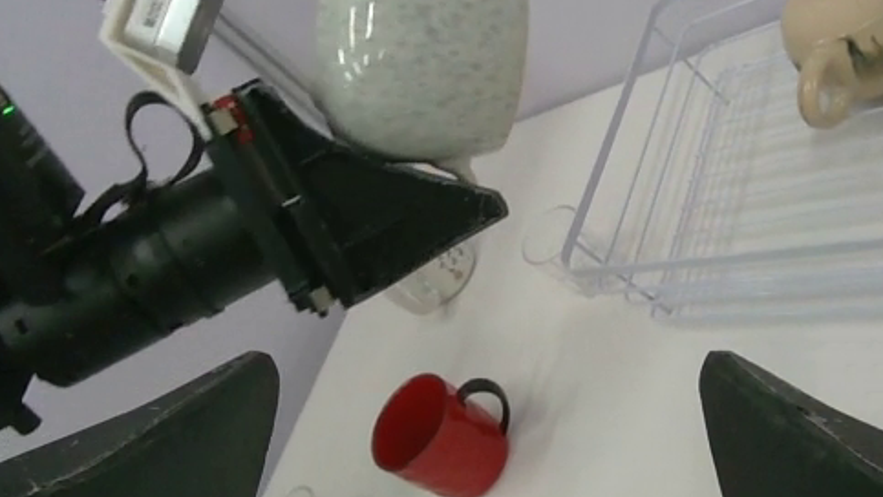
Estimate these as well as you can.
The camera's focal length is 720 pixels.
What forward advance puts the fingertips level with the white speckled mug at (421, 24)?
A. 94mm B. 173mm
B
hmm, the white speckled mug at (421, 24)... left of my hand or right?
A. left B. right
A
